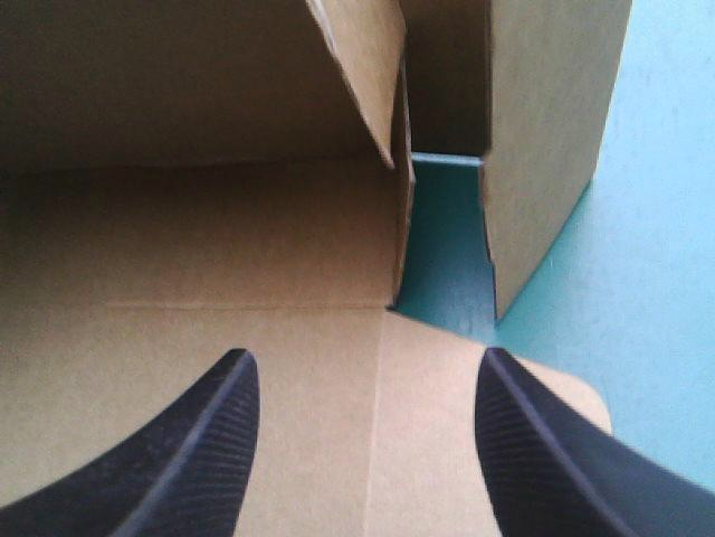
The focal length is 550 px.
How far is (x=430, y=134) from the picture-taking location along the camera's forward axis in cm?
28.3

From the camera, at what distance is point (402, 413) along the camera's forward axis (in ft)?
0.81

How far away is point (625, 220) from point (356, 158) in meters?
0.15

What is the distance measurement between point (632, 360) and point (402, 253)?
0.364ft

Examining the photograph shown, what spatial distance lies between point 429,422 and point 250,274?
0.395ft

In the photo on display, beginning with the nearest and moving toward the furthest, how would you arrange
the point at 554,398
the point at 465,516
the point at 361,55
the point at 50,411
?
the point at 554,398, the point at 361,55, the point at 465,516, the point at 50,411

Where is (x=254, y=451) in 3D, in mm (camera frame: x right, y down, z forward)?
(-22, 44, 118)

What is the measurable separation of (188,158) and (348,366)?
161 mm

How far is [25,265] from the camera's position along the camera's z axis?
0.33m

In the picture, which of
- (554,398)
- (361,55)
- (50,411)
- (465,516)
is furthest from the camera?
(50,411)

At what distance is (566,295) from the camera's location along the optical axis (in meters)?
0.26

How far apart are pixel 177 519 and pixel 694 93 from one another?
335mm

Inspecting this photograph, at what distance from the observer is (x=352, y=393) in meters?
0.26

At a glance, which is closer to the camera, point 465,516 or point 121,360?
point 465,516

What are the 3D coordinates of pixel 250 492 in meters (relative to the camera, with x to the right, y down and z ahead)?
(-0.046, 0.108, 0.241)

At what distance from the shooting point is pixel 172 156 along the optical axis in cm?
32.9

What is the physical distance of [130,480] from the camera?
0.07 meters

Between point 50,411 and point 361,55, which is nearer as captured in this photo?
point 361,55

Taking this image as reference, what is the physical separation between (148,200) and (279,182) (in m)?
0.08

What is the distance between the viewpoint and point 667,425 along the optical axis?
228 mm

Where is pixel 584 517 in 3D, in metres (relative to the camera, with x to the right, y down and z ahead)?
(0.028, 0.033, 0.067)

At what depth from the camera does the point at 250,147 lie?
0.31 metres
